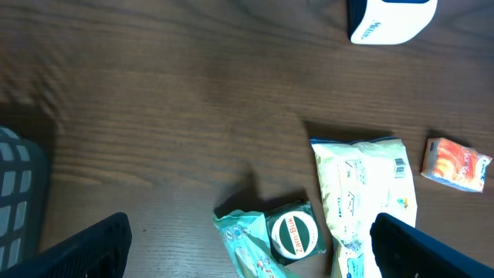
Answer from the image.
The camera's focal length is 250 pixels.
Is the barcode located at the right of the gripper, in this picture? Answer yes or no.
yes
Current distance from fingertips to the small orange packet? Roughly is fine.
34 centimetres
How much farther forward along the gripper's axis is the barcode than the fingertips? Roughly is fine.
18 centimetres
